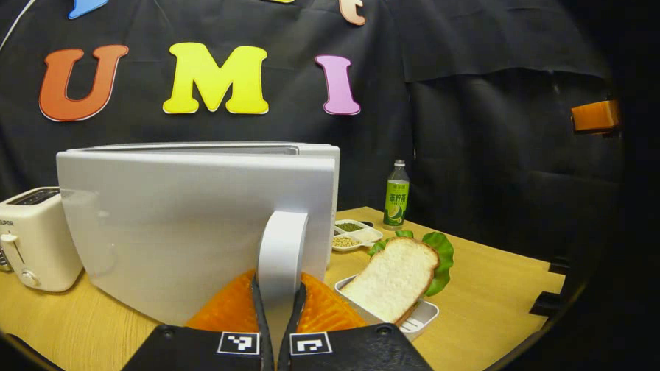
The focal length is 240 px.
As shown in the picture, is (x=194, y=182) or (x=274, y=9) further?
(x=274, y=9)

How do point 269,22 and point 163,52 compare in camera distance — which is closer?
point 163,52

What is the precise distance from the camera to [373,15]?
905 mm

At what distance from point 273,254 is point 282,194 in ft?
0.128

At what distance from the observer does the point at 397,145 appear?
1.018m

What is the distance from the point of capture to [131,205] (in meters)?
0.125

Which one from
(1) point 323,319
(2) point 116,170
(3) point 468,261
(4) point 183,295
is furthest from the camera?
(3) point 468,261

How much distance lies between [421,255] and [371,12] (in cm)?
127.1

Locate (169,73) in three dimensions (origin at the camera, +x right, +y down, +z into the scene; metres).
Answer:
(-0.452, -0.374, 0.492)

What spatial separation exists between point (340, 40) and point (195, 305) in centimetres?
105.3

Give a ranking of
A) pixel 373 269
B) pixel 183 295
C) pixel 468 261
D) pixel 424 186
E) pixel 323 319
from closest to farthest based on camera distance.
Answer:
1. pixel 323 319
2. pixel 183 295
3. pixel 373 269
4. pixel 468 261
5. pixel 424 186

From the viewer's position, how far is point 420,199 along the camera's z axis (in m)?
1.063

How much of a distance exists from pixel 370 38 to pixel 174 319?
124.1 centimetres

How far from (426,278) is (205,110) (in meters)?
0.689

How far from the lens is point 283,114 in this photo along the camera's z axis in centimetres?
71.6

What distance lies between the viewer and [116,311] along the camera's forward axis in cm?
16.8

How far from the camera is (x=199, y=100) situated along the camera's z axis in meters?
0.565

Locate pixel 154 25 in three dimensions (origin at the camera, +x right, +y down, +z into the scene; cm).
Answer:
(-51.7, -57.8, 41.3)

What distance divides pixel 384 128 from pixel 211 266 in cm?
94.1

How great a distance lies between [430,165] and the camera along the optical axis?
3.293 ft

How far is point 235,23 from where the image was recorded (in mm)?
575

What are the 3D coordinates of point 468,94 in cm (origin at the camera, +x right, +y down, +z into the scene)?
(60.4, -40.2, 79.8)

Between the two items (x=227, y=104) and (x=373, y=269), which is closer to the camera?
(x=373, y=269)
